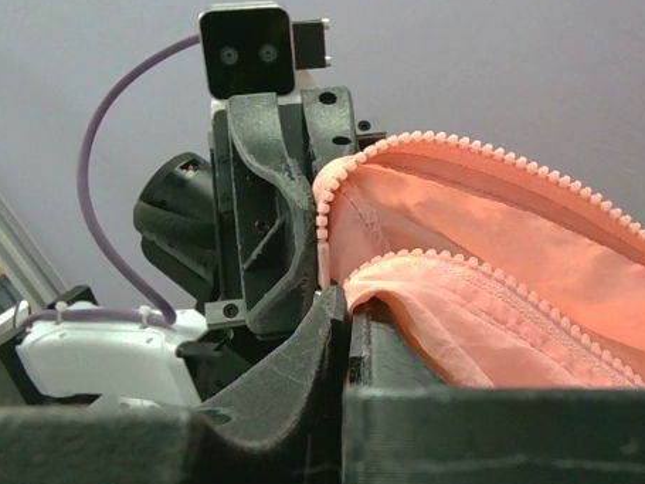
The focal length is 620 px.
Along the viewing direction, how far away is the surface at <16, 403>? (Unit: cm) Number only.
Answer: 50.5
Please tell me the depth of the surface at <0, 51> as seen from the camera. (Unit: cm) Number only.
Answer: 69.2
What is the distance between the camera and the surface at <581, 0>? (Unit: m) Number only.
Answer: 0.610
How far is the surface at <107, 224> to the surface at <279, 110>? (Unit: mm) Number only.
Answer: 531
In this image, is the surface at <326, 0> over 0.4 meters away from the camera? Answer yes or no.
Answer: Yes.
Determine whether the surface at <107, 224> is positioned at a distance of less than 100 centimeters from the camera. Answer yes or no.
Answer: Yes.
